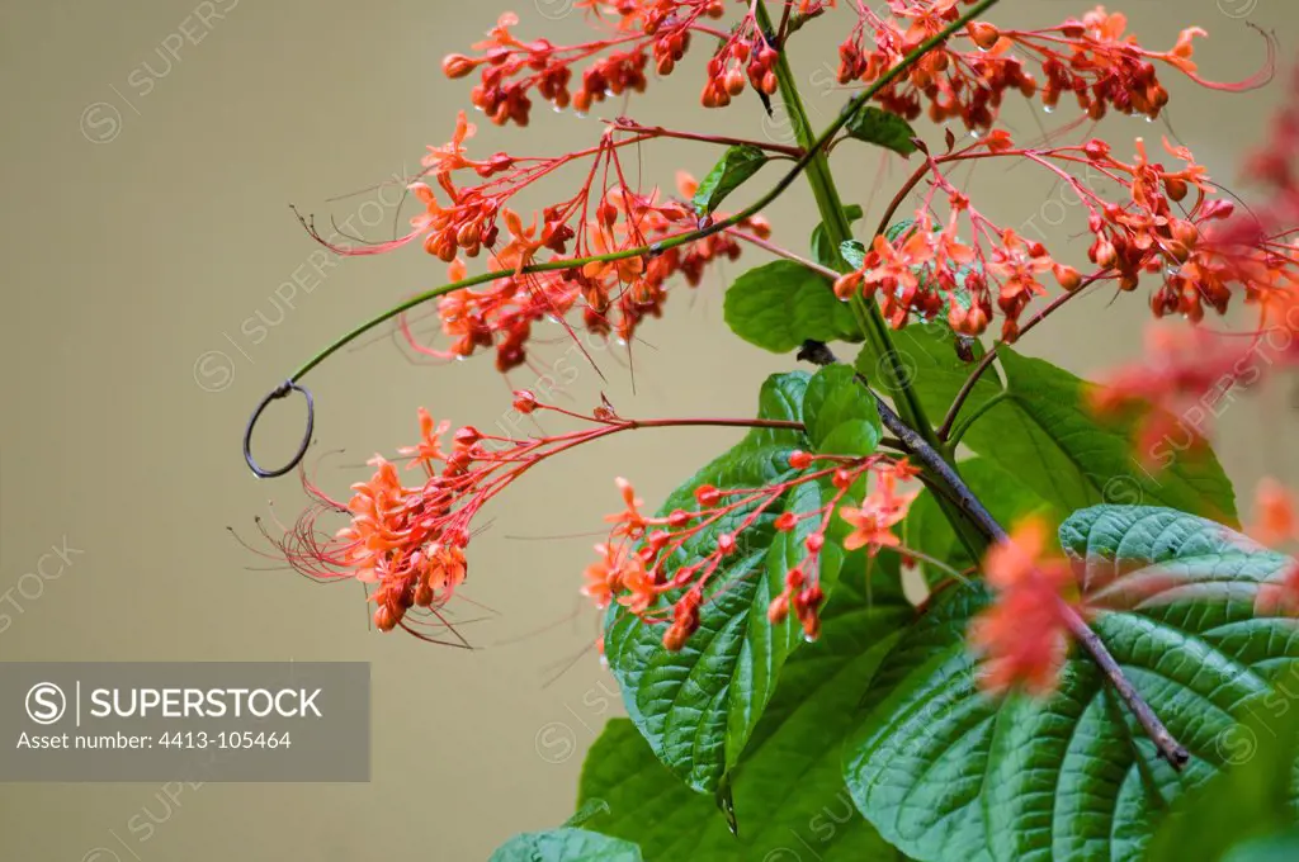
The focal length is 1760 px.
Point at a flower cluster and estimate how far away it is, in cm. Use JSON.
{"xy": [634, 546], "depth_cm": 53.5}
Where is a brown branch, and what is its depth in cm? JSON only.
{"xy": [996, 533], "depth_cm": 50.7}
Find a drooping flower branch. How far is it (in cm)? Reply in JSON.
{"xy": [1116, 223], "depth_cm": 47.8}
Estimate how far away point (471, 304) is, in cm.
53.9
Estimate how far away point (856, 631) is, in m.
0.601
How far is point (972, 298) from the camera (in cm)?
48.1
